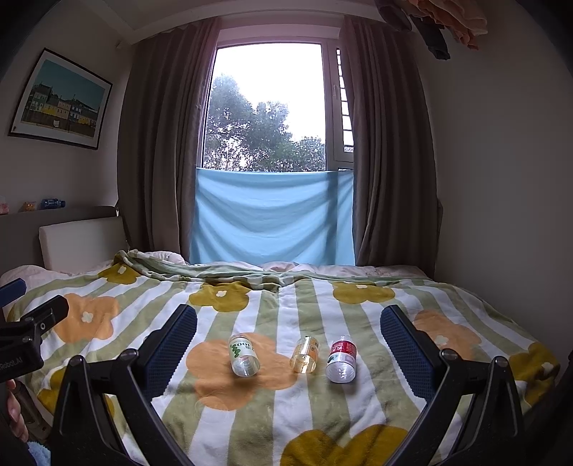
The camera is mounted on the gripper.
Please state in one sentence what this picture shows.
The picture shows a gripper's view of a bed in a bedroom, with several small containers standing on the bedding in front of a curtained window.
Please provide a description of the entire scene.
The photo shows a bedroom in which a bed with a striped and floral cover fills the lower part of the view, with three small cup-like or can-like objects standing on it. Behind the bed is a tall window with dark curtains at its sides and a cloth hung across its lower part, and a framed picture hangs on the wall to the left. Black gripper parts are visible in the foreground.
How far is the red-labelled cup seen at (342, 359) from me, looking through this camera (centimeters)?
40.0 cm.
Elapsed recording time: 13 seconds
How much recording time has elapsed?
13 seconds.
Give the 3D distance separating the yellowish cup seen at (304, 356) and the red-labelled cup seen at (342, 359). (Unit: centimeters)
8.6 cm.
Would the yellowish cup seen at (304, 356) be more than 92 cm from the camera in this shot?
No.
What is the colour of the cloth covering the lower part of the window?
Light blue.
